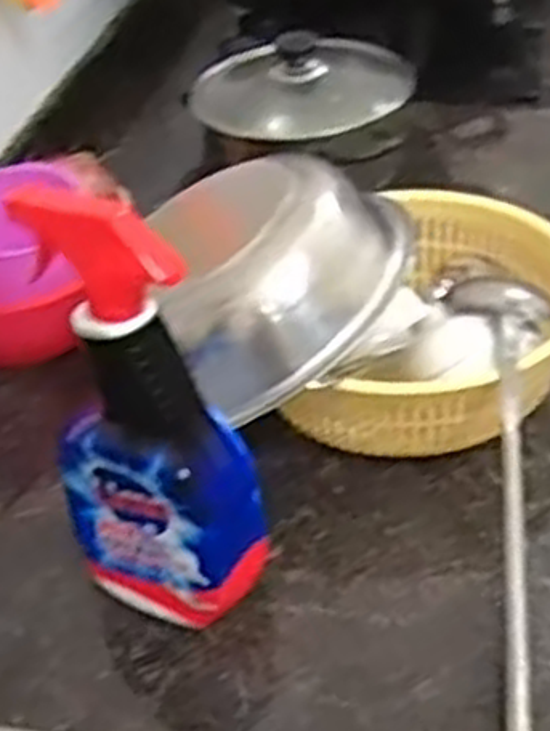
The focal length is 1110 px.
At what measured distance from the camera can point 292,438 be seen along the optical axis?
821 millimetres

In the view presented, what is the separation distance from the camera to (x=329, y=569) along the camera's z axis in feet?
2.363

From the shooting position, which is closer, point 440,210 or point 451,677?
point 451,677

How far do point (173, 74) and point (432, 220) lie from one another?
0.618 meters

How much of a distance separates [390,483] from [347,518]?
4.6cm

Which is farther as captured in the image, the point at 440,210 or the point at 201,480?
the point at 440,210

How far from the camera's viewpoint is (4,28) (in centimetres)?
120.9

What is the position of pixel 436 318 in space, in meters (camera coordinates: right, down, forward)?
(0.113, -0.032, 0.778)

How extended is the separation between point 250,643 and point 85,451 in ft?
0.518

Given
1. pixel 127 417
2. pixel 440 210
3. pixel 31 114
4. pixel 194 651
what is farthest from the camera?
pixel 31 114

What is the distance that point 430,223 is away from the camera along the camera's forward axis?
36.47 inches

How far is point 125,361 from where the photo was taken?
0.589 m

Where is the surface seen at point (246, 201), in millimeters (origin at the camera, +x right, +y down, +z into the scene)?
(-21, -120, 834)

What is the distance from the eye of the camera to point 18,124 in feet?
3.947

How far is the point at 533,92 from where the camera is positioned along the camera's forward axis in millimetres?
1308

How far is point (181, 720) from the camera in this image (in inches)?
24.97

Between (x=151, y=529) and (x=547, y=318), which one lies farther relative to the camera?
(x=547, y=318)

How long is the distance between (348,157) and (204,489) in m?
0.467

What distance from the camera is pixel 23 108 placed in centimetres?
121.4

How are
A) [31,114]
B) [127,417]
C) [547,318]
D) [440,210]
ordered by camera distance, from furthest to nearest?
[31,114], [440,210], [547,318], [127,417]

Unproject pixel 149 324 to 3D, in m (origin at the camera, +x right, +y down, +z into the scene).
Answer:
(-0.067, -0.021, 0.599)

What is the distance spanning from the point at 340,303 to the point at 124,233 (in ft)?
0.918

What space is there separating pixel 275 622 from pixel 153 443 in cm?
15.6
